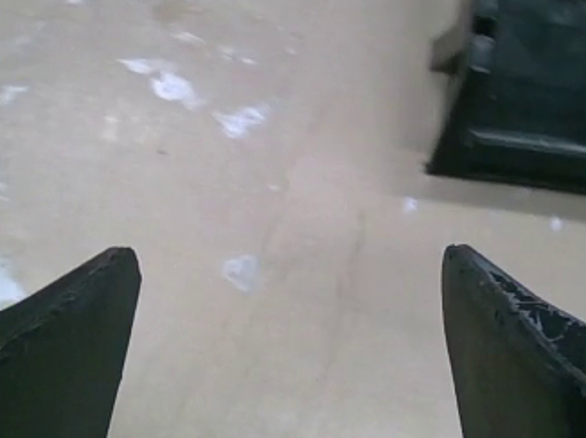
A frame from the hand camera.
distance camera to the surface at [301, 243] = 13.0 inches
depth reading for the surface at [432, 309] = 13.2 inches
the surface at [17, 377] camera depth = 3.6 inches
